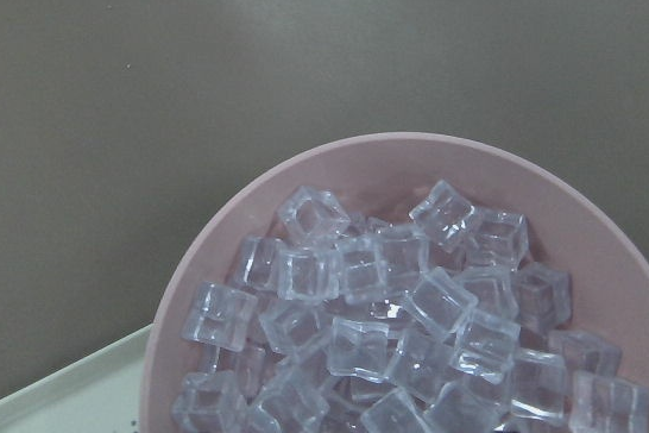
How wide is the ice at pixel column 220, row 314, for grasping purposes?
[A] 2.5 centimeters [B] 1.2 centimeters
[A]
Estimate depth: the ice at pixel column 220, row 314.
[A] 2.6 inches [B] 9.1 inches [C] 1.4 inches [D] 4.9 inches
[B]
